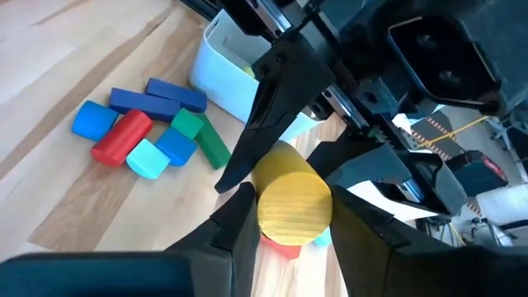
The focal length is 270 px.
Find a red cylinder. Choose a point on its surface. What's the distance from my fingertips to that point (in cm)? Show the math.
Where the fingertips would meet: pixel (293, 195), depth ≈ 10.9 cm
Red cylinder: pixel (110, 151), depth ≈ 25.6 cm
Forward = object depth - fingertip depth = 25.6 - 10.9 = 14.7 cm
Right of the fingertips ≈ -16.1 cm
Down from the fingertips ≈ -1.7 cm
Total distance = √(forward² + right² + down²) = √(14.7² + (-16.1)² + (-1.7)²) = 21.9 cm
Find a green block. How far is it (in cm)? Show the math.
Pixel: (187, 124)
Opposite edges: (175, 115), (198, 131)
Span in pixels = √((198 - 175)² + (131 - 115)²) = 28 px
Actual span ≈ 3.2 cm
Distance from the camera = focal length × actual span / span in pixels = 270 × 3.2 / 28 = 30.9 cm
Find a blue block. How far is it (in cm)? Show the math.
Pixel: (96, 116)
Opposite edges: (87, 137), (101, 106)
Span in pixels = √((101 - 87)² + (137 - 106)²) = 34 px
Actual span ≈ 3.5 cm
Distance from the camera = focal length × actual span / span in pixels = 270 × 3.5 / 34 = 27.8 cm
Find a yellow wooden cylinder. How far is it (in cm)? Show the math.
Pixel: (294, 207)
Opposite edges: (259, 223), (315, 173)
Span in pixels = √((315 - 259)² + (223 - 173)²) = 75 px
Actual span ≈ 2.7 cm
Distance from the camera = focal length × actual span / span in pixels = 270 × 2.7 / 75 = 9.7 cm
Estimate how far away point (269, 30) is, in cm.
16.0
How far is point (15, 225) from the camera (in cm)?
21.1
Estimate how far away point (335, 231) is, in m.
0.093
